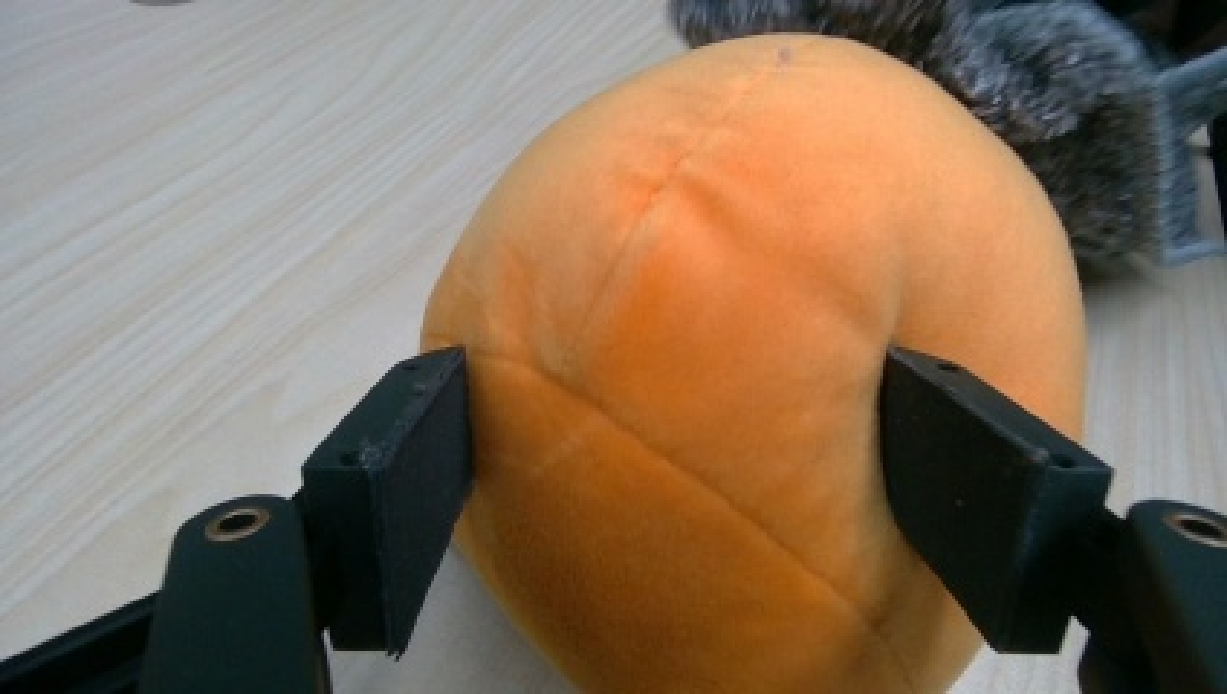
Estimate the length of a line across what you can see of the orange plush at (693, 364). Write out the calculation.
Physical size ≈ 9.6 cm
Endpoints: (470, 364), (1083, 364)
Apparent size = 1083 − 470 = 613 px
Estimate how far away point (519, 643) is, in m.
0.141
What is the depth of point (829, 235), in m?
0.085
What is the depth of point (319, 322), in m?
0.199
